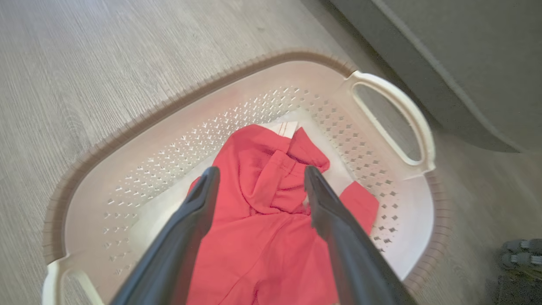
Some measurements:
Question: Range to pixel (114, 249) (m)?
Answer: approx. 0.185 metres

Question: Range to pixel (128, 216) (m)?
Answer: approx. 0.208 metres

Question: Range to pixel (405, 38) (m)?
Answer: approx. 0.280 metres

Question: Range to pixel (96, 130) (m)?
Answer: approx. 0.300 metres

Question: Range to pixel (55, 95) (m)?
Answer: approx. 0.302 metres

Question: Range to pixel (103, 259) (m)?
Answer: approx. 0.169 metres

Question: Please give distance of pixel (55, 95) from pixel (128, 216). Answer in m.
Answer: approx. 0.257 metres

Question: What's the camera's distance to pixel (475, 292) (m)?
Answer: approx. 0.340 metres

